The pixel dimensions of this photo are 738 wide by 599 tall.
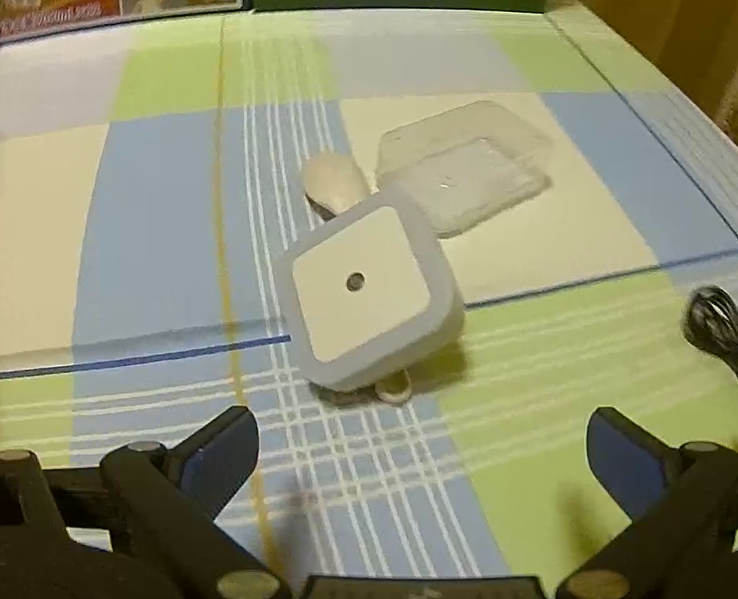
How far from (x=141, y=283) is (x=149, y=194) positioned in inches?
2.38

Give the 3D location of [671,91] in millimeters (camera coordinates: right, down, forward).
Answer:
(249, -172, 430)

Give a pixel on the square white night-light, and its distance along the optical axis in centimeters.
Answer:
(371, 297), 21.2 centimeters

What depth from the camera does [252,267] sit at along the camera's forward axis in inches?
10.48

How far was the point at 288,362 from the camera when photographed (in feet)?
0.78

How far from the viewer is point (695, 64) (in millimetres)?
785

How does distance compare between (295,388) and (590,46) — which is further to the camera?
(590,46)

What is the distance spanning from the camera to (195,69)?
14.73 inches

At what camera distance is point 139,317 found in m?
0.24

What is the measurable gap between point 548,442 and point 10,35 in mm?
473

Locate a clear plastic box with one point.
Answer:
[463,163]

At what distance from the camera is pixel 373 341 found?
0.21 metres

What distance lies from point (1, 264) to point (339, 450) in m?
0.19

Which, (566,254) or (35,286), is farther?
(566,254)

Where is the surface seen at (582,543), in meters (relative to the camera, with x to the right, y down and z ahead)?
(0.075, 0.089, 0.194)

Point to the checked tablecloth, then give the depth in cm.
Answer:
(149, 207), 28.5 cm

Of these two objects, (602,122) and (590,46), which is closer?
(602,122)

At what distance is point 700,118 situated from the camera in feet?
1.34

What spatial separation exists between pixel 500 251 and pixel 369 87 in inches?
6.23

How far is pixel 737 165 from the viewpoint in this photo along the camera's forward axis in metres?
0.37
